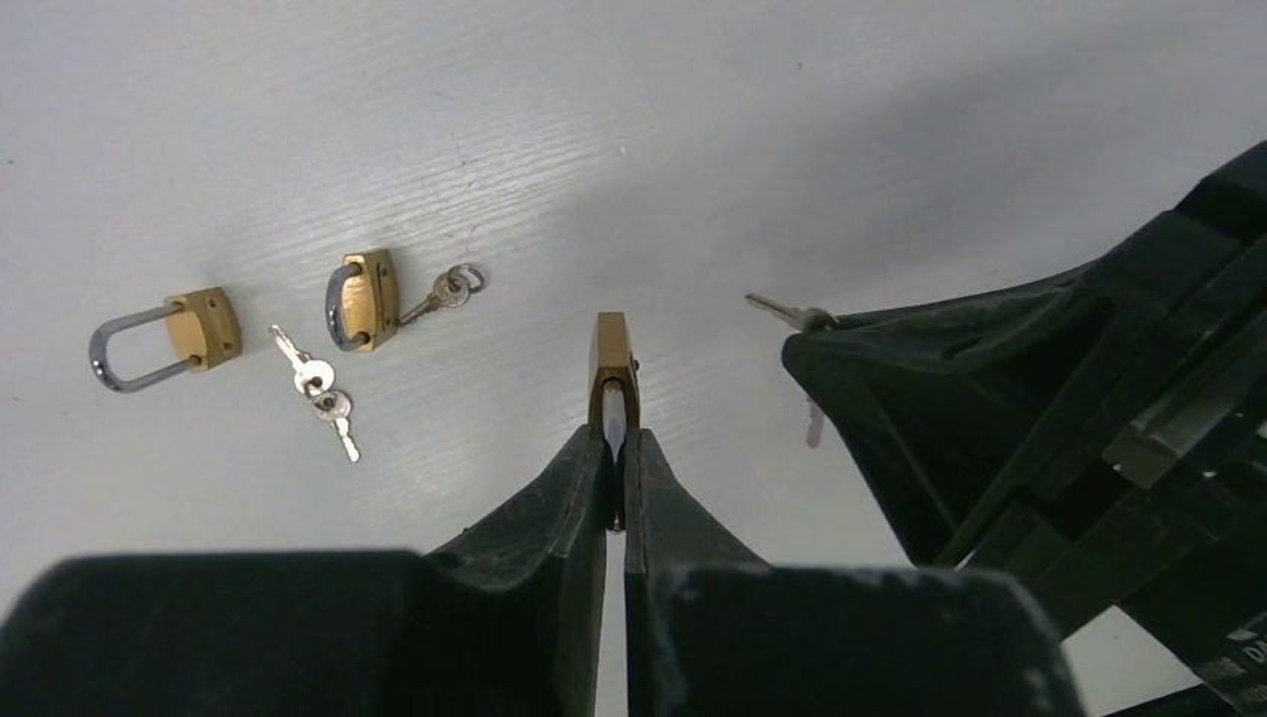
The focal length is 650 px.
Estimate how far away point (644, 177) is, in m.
0.268
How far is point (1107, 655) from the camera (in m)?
0.350
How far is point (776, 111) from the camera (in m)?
0.266
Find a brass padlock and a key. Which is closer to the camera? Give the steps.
Brass padlock: at (362, 298), depth ≈ 24.0 cm
Key: at (332, 402), depth ≈ 27.9 cm
Depths: 24.0 < 27.9
Closer to the camera: brass padlock
